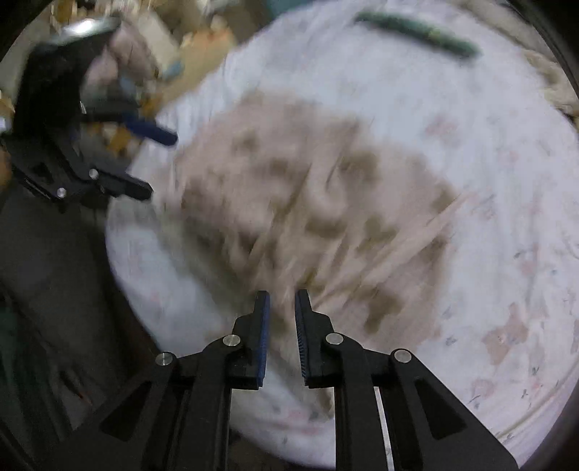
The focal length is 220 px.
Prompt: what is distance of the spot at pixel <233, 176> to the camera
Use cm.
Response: About 24.6 cm.

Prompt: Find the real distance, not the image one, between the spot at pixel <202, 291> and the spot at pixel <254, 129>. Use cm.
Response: approx 21.4 cm

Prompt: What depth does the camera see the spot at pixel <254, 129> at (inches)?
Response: 10.7 in from the camera.

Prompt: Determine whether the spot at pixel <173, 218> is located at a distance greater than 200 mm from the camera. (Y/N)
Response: Y.

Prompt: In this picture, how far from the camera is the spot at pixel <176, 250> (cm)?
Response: The camera is 24.7 cm from the spot at pixel <176, 250>.

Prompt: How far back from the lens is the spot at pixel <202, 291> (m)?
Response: Depth: 0.224 m.

